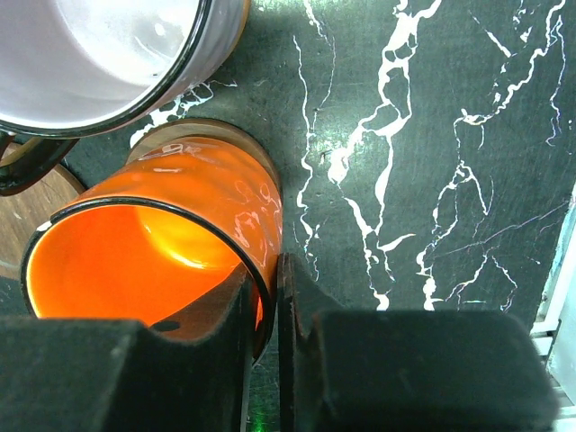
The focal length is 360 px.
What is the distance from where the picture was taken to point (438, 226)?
0.719 ft

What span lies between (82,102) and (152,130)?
0.253 feet

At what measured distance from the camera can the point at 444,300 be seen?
248 millimetres

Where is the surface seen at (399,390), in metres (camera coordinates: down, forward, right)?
(0.014, 0.030, 0.009)

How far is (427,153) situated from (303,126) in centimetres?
7.1

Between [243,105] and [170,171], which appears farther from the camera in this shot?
[243,105]

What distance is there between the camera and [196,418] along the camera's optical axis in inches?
2.38

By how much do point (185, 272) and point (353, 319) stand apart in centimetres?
16.2

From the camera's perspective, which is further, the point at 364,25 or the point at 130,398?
the point at 364,25

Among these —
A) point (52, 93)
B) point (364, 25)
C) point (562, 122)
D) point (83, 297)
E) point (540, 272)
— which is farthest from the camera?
point (540, 272)

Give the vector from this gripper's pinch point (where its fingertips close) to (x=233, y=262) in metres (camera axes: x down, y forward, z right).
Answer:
(0.006, 0.042, -0.022)

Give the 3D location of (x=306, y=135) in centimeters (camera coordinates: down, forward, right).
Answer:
(-4.5, 19.0, 1.0)

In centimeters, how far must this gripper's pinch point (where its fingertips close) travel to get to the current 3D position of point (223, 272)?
5.1

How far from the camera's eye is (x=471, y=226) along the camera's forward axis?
0.722ft

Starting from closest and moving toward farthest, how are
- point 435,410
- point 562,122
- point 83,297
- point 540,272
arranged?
point 435,410 < point 83,297 < point 562,122 < point 540,272

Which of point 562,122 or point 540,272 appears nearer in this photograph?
point 562,122

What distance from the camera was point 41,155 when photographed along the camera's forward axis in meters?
0.120

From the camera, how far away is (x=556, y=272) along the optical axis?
0.803ft

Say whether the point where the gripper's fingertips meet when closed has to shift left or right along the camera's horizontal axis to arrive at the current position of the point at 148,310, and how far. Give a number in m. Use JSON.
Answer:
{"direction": "left", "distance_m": 0.055}

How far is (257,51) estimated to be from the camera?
170 mm

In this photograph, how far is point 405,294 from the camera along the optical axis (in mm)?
244

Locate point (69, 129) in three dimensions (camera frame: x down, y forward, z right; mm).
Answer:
(-23, 90, -56)

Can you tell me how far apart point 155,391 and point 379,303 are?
224mm

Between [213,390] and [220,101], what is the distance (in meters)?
0.151

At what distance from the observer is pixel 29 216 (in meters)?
0.200

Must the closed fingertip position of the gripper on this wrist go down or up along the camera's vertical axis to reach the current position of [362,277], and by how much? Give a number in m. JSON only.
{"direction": "down", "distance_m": 0.022}
